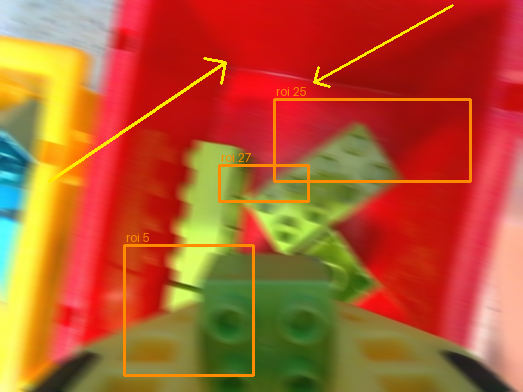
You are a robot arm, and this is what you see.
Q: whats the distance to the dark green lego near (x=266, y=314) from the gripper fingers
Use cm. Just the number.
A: 2.3
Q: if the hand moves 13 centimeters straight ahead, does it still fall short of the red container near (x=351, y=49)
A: nope
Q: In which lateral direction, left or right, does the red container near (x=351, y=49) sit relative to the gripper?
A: right
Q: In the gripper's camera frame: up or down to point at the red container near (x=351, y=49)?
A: up
